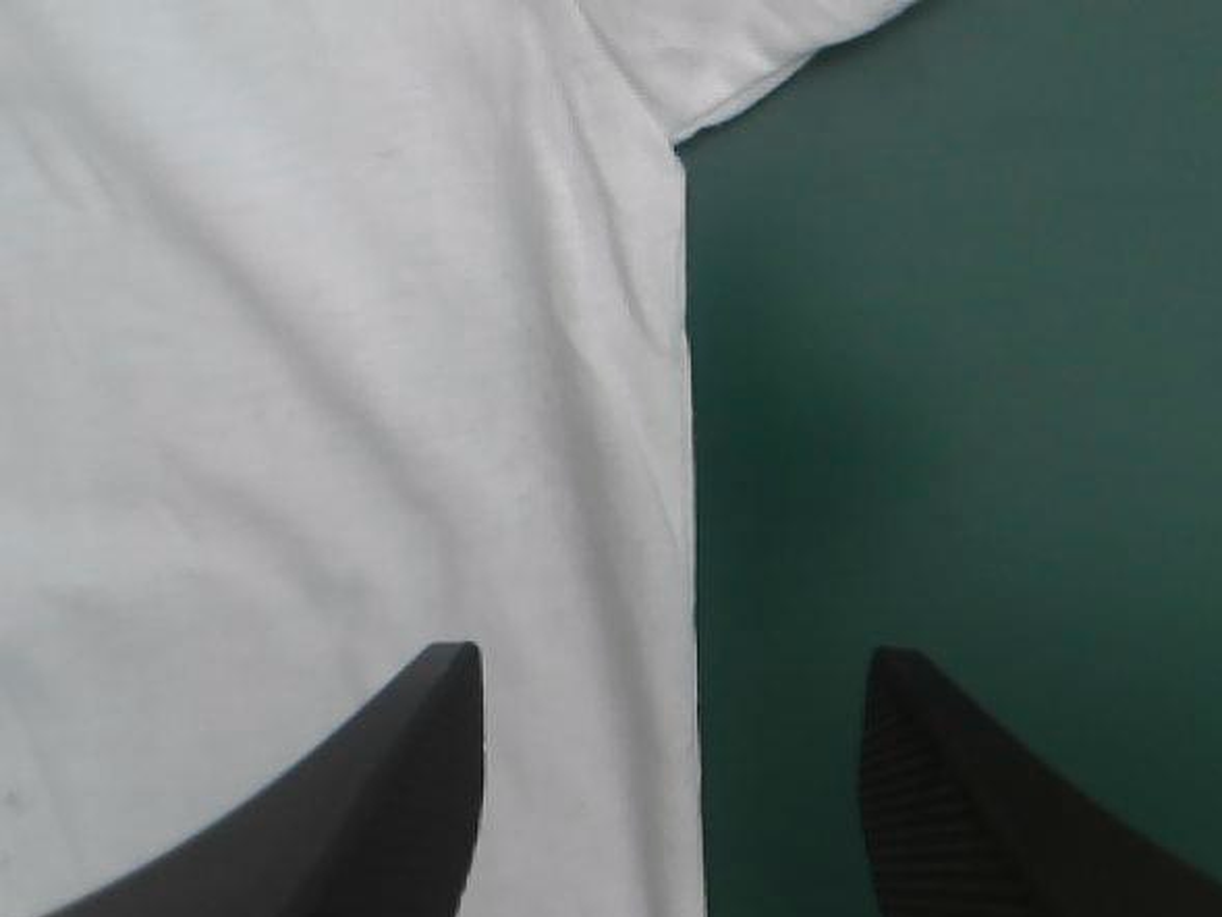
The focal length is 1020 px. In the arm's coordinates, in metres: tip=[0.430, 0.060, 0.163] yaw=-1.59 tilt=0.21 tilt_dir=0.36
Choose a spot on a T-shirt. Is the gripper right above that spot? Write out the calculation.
T-shirt: pixel (347, 403)
Spot straight below the gripper: (699, 542)
Offset right in the picture ~ -0.069 m
Offset up in the picture ~ 0.027 m
Picture right, in the arm's axes = (cos(yaw), sin(yaw)) = (cos(-1.59), sin(-1.59)) = (-0.019, -1.000)
Picture up, in the arm's axes = (-sin(yaw), cos(yaw)) = (1.000, -0.019)
Move = offset right * picture right + offset up * picture up = -0.069 * (-0.019, -1.000) + 0.027 * (1.000, -0.019) = (0.028, 0.068) m
New position = tip + move = (0.430, 0.060) + (0.028, 0.068) = (0.458, 0.128) m
Length of the move = sqrt(0.028**2 + 0.068**2) = 0.074 m
Lined up (within 0.02 m)? 0.074 >= 0.02, so no
